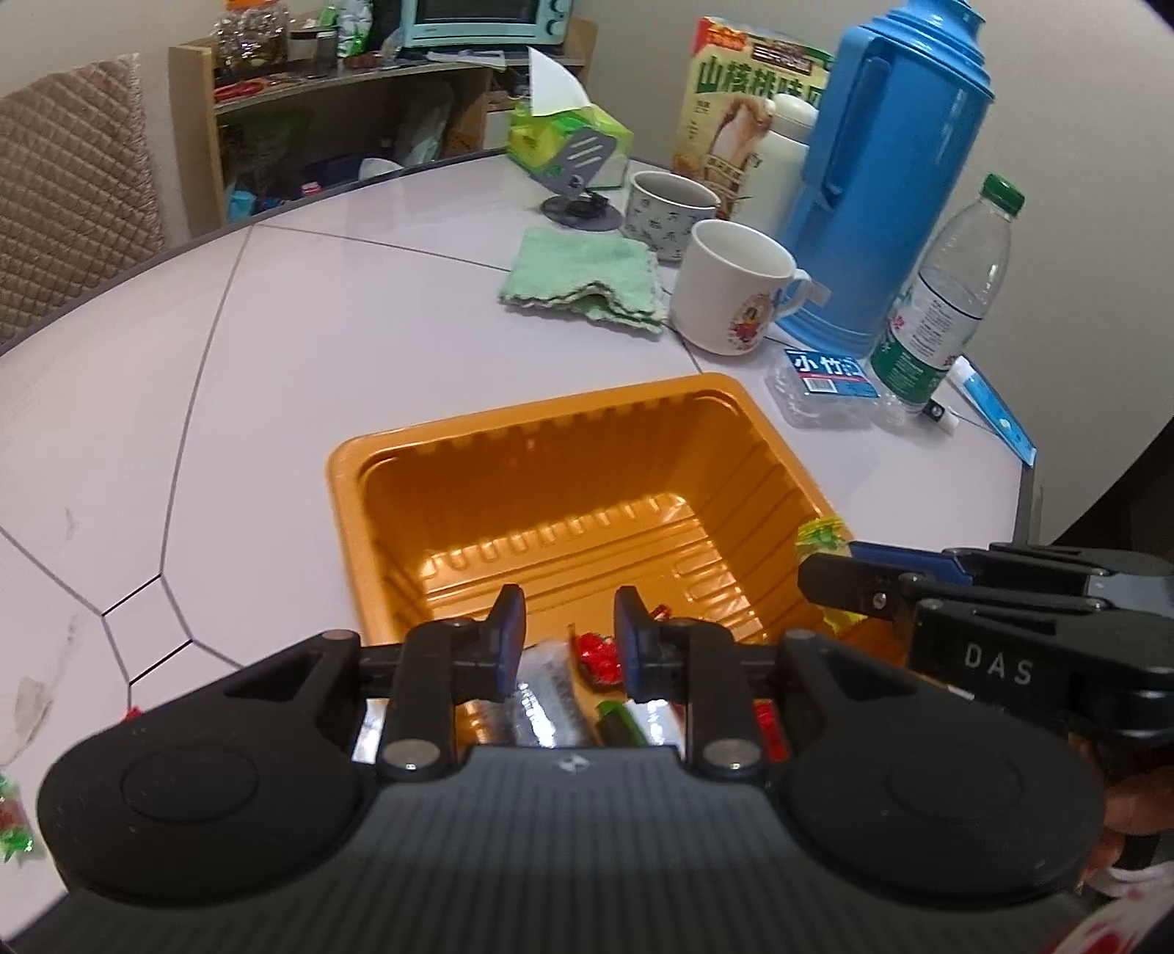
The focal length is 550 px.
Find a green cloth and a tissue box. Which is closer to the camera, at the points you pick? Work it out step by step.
Green cloth: pixel (596, 276), depth ~ 41.3 cm
Tissue box: pixel (536, 137), depth ~ 56.3 cm
Compare the depths: 41.3 < 56.3
Closer to the camera: green cloth
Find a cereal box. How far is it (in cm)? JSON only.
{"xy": [739, 67], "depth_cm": 45.7}
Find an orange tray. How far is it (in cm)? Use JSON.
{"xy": [666, 488], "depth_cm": 31.8}
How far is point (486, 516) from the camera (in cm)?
26.7
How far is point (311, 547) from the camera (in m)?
0.26
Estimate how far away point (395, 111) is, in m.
1.13
